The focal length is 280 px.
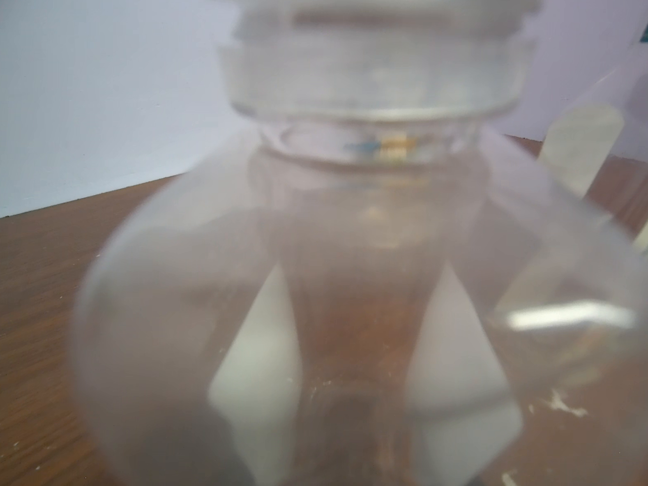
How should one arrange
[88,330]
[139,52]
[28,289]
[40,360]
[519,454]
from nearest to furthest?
[519,454], [40,360], [88,330], [28,289], [139,52]

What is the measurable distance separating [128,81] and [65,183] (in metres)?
0.159

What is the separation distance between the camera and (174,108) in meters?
0.453

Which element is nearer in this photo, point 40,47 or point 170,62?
point 40,47

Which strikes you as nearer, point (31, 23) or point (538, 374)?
point (538, 374)

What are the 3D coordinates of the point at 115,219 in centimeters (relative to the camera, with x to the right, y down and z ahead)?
(-24.4, -2.4, 33.8)

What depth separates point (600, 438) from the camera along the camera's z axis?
13.6cm

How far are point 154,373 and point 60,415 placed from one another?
1.81 inches

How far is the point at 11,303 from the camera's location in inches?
8.98

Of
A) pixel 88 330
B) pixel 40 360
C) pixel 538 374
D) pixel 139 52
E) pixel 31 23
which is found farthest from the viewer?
pixel 139 52

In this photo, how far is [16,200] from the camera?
38.5cm

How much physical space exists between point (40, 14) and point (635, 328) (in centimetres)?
64.3

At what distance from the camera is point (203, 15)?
0.434 meters

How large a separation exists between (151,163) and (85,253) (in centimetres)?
21.8

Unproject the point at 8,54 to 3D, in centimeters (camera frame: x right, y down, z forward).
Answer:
(-35.4, -19.8, 34.4)

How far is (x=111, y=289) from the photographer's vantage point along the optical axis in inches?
9.31

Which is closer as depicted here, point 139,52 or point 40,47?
point 40,47

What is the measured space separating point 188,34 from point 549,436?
57.5 cm

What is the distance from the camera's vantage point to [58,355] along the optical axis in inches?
7.39

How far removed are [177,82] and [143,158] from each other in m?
0.120

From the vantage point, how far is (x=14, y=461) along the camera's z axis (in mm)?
134

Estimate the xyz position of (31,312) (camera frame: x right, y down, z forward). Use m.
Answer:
(-0.224, 0.051, 0.219)

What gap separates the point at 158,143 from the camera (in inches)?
17.99
